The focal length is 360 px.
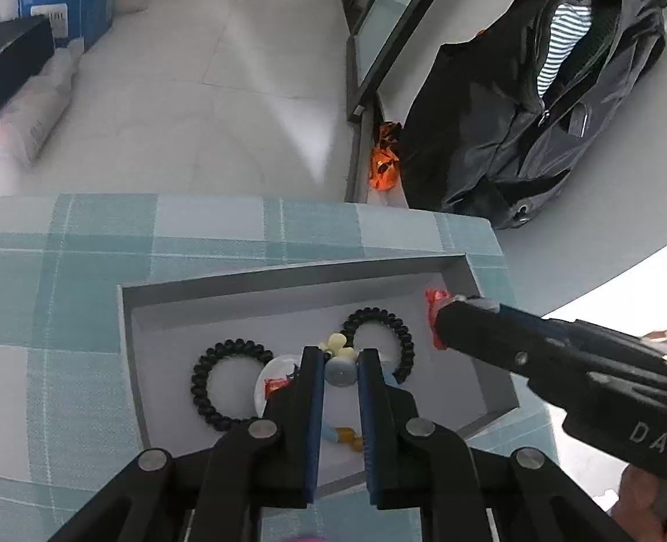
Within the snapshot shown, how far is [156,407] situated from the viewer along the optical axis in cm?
15.6

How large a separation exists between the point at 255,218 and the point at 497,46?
1.007 ft

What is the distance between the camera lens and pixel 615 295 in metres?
0.353

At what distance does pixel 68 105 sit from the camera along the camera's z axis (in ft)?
2.229

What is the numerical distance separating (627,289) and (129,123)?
1040mm

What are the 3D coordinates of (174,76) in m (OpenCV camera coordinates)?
(-0.468, -0.570, 0.861)

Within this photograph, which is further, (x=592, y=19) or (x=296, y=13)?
(x=296, y=13)

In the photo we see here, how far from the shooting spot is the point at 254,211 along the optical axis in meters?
0.232

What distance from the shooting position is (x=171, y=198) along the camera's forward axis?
0.700ft

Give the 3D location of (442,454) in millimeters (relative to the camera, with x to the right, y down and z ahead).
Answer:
(23, 40, 68)

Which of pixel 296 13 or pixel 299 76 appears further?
pixel 296 13

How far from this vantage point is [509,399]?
0.172m

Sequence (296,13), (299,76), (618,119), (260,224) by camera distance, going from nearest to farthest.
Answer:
1. (260,224)
2. (618,119)
3. (299,76)
4. (296,13)

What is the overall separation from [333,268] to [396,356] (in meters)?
0.087

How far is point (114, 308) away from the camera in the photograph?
172 mm

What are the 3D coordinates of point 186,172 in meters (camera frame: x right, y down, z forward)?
(-0.332, -0.222, 0.736)

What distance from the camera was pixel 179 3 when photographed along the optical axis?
1073 mm

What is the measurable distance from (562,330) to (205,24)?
1442mm

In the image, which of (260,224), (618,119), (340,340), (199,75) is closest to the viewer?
(340,340)

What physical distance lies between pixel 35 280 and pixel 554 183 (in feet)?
1.687

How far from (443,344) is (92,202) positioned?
220mm

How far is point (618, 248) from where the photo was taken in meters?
0.329

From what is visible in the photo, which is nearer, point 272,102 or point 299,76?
point 272,102
